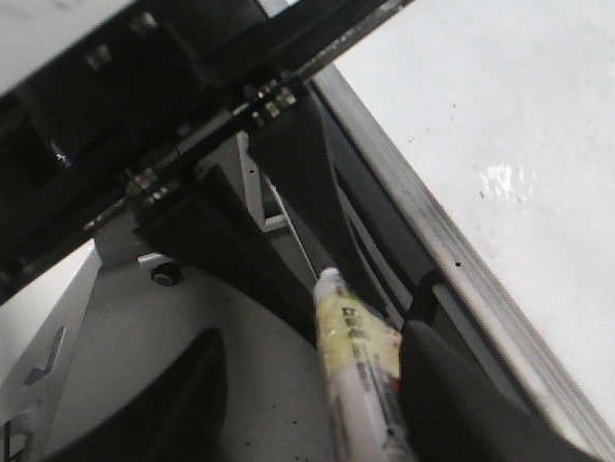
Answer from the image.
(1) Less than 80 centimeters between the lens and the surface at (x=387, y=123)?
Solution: yes
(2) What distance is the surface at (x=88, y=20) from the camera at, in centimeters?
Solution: 14.6 centimeters
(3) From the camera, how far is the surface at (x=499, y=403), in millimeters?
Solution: 82 millimeters
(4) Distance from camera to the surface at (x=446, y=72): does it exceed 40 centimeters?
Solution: no
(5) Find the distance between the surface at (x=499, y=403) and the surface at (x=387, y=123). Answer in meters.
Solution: 0.264 meters
